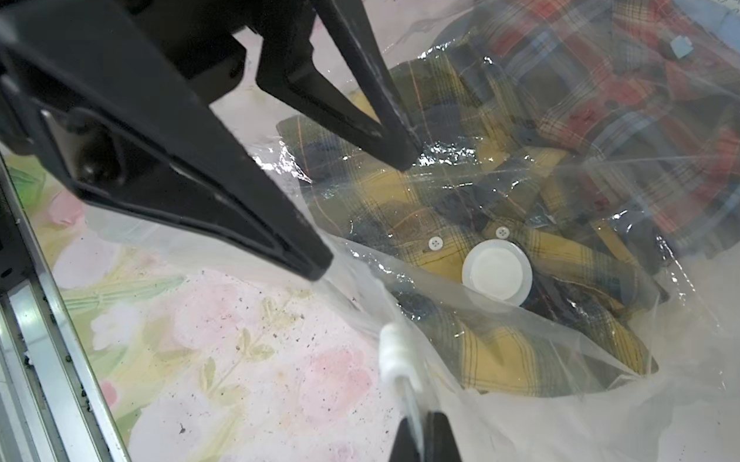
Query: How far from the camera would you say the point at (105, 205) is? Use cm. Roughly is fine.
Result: 12
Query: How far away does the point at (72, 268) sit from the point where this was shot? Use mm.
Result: 446
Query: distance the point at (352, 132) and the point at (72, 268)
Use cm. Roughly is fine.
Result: 42
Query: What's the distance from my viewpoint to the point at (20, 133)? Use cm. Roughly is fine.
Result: 11
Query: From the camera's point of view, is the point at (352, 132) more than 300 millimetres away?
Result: no
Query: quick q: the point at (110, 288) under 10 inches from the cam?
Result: no
